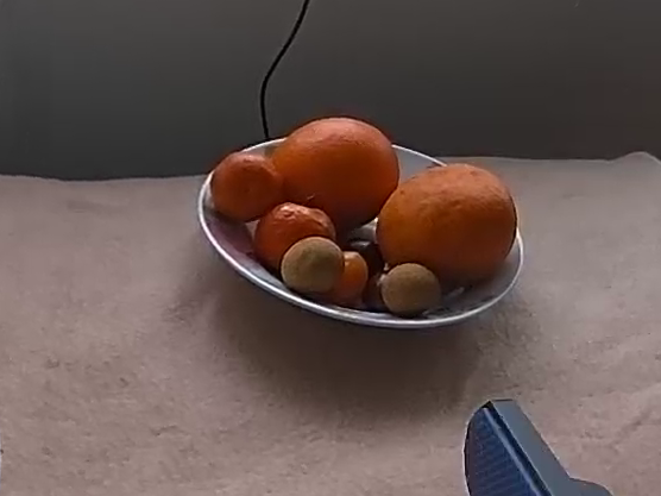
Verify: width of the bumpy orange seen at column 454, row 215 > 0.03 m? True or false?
true
